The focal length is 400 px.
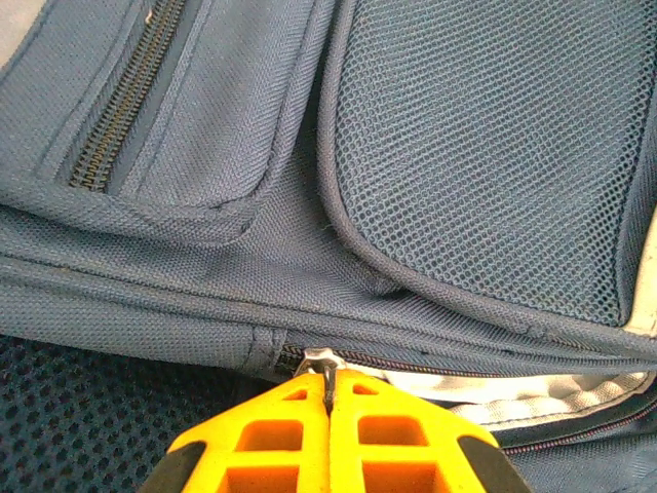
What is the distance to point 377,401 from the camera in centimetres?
7.5

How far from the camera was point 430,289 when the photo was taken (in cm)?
10.3

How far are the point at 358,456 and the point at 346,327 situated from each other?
0.140ft

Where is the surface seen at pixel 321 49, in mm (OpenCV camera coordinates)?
(-1, -57, 115)

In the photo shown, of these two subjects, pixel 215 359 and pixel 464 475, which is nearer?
pixel 464 475

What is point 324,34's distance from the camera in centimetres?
11.6

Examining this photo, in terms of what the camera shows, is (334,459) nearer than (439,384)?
Yes

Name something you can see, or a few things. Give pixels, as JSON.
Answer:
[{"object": "mesh pocket", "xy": [493, 154]}]

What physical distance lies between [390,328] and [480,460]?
1.83 inches

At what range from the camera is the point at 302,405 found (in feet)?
0.244

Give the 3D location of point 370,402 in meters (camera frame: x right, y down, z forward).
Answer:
(0.008, 0.029, 0.074)

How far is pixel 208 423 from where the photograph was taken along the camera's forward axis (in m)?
0.069

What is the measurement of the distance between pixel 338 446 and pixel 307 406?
14 mm

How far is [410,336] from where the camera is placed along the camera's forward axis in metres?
0.103

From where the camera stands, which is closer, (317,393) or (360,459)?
(360,459)

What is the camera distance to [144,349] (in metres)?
0.097

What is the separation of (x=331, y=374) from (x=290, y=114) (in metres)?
0.069

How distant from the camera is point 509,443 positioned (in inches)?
4.93
